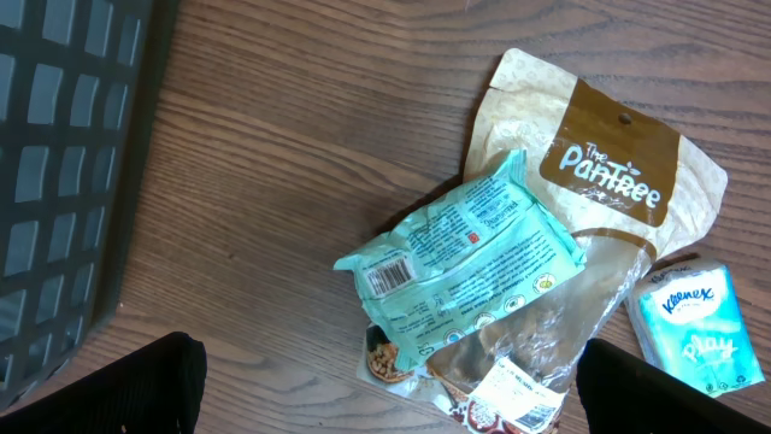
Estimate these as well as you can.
Gripper needs to go left or right to reach the brown PanTree pouch located at (x=628, y=182)? Answer: right
